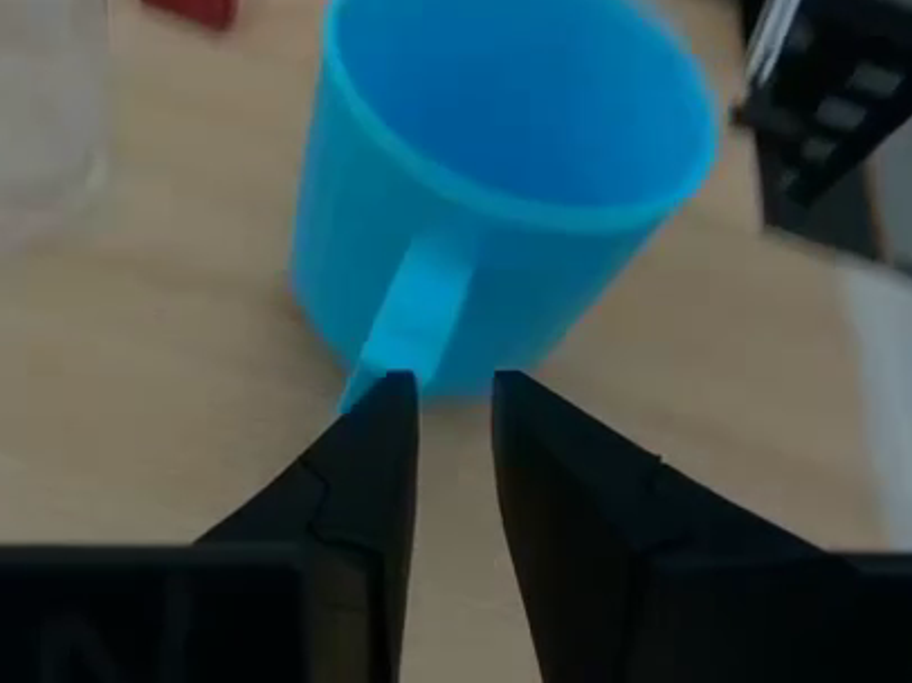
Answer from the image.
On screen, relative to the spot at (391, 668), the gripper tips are higher.
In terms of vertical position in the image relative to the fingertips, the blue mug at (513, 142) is further up.
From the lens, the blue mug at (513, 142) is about 20.8 centimetres away.
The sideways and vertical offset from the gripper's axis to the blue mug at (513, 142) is 2.4 centimetres right and 2.3 centimetres up.
